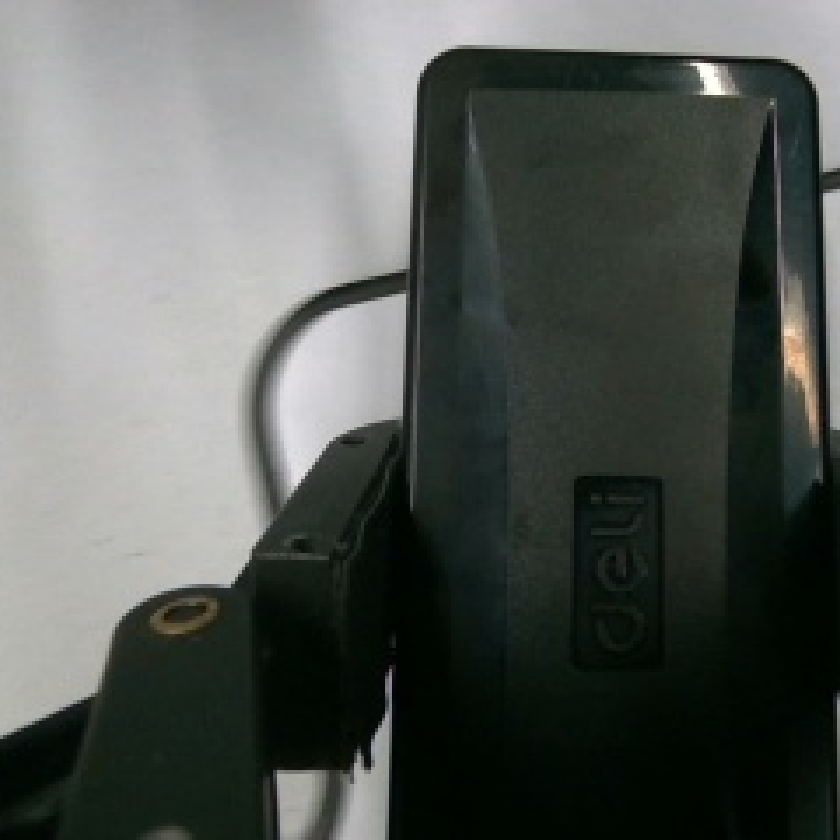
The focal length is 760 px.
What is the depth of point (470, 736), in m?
0.073
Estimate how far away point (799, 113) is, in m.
0.081
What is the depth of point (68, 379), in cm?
11.7
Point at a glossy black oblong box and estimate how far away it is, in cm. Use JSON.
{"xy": [610, 677], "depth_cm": 7.3}
